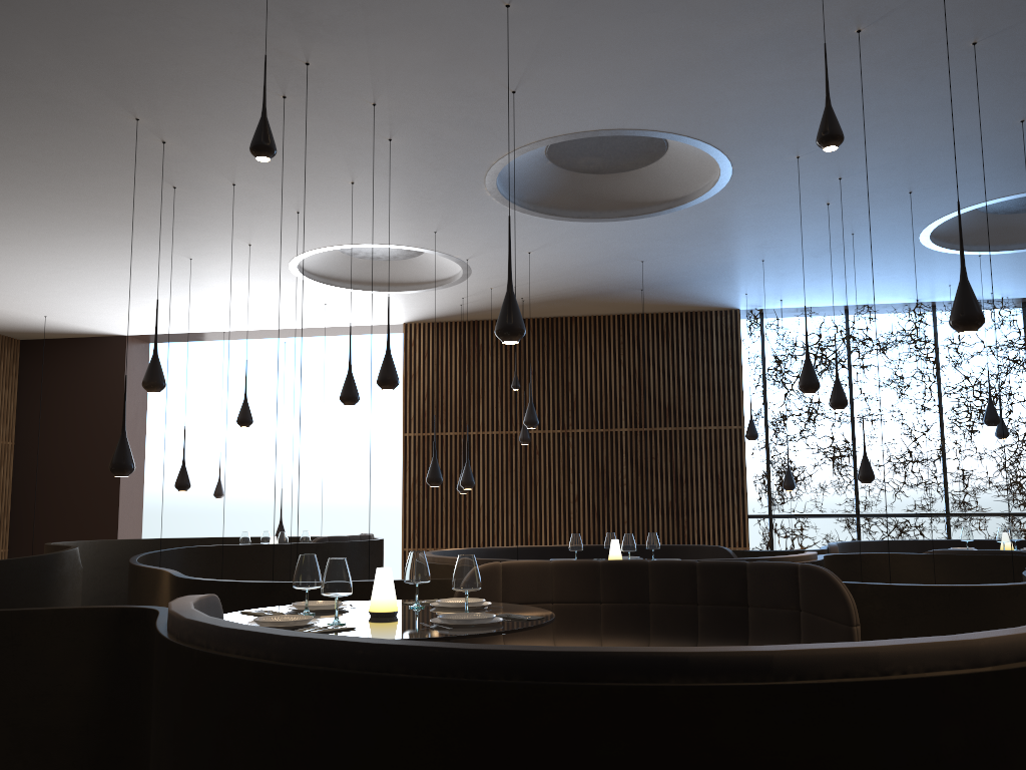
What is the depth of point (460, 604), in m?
4.74
